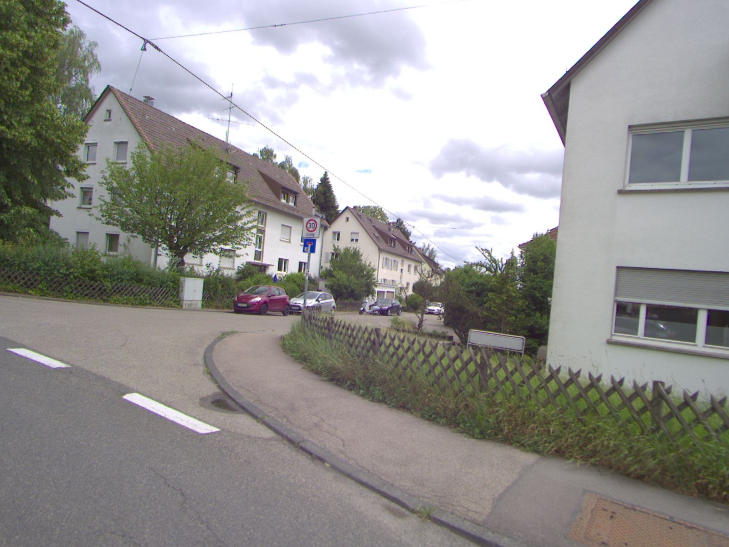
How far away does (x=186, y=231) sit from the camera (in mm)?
21444

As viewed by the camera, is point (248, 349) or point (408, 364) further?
point (248, 349)

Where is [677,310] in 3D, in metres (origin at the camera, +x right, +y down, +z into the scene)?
(7.70, 0.86, 10.90)

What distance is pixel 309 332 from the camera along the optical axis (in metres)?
8.62

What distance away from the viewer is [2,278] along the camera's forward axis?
15.9 meters

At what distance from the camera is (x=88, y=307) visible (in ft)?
49.1

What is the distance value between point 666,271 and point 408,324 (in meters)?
13.2

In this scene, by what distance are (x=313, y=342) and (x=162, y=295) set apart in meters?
14.0

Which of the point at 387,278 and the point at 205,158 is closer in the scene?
the point at 205,158

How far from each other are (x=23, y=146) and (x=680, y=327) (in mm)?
25233

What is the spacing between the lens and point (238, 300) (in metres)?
21.9

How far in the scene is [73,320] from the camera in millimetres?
10612

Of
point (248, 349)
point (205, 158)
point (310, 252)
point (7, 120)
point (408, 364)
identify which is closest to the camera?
point (408, 364)

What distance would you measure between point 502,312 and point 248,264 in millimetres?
21730

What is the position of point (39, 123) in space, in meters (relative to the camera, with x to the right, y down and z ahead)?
(-13.29, -5.88, 18.79)

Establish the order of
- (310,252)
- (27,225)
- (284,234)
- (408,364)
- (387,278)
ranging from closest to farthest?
(408,364)
(310,252)
(27,225)
(284,234)
(387,278)

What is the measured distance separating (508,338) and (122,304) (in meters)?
15.1

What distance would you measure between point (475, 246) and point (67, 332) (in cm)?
2353

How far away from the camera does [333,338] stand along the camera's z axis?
801cm

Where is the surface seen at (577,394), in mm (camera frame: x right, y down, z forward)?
(2749, 1502, 5726)

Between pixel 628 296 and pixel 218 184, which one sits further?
pixel 218 184

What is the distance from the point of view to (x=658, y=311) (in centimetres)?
1127

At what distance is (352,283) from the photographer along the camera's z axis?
132ft
